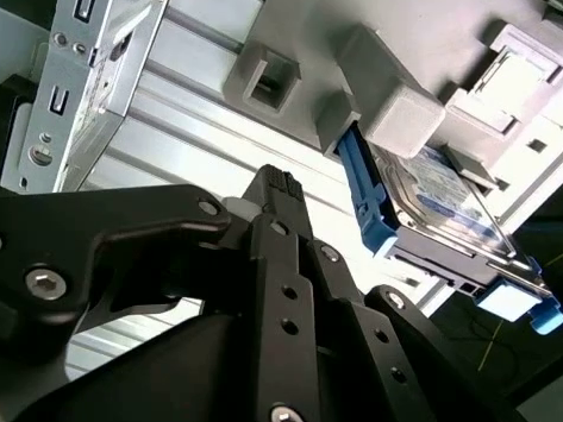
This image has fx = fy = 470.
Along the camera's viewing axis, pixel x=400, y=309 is 4.6 inches out.
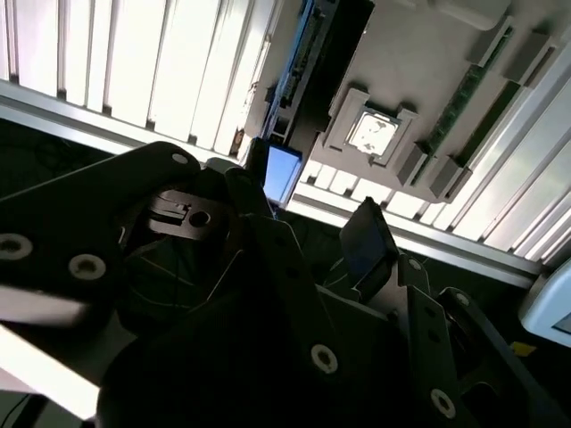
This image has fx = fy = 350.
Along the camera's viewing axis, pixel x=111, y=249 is 2.7 inches out.
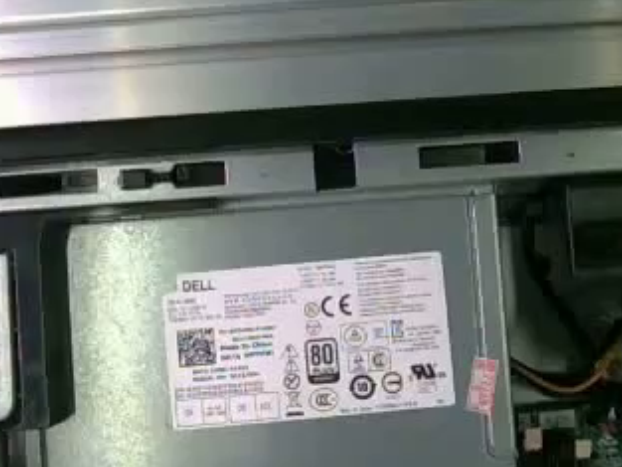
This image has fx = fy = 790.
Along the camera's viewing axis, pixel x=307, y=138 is 8.2 inches out.
